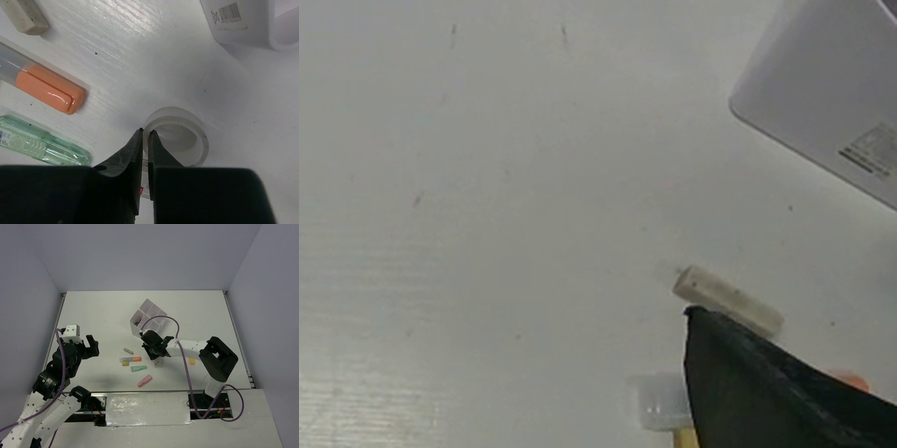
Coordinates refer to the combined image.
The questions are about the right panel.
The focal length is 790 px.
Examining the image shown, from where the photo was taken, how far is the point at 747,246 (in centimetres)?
43.9

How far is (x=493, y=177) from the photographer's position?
416 millimetres

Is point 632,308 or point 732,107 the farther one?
point 732,107

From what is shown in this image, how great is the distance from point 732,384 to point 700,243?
1.030 feet

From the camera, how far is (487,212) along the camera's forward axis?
408 mm

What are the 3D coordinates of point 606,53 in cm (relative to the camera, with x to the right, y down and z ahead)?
(0.4, -9.8, 46.1)

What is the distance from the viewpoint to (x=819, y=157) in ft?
1.518

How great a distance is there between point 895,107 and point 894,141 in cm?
2.7

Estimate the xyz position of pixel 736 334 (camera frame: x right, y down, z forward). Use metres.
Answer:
(0.021, 0.017, 0.127)

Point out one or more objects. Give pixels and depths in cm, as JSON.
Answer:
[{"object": "white four-compartment box", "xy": [861, 85], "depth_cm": 40.1}]

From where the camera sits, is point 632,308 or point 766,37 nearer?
point 632,308

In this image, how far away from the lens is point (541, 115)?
0.436 metres

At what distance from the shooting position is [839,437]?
88 millimetres

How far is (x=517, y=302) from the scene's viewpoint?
1.298 feet

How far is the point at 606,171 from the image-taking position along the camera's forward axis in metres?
0.434

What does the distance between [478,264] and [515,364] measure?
5.4 centimetres

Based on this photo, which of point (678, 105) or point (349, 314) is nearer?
point (349, 314)

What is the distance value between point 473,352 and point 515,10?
7.91 inches
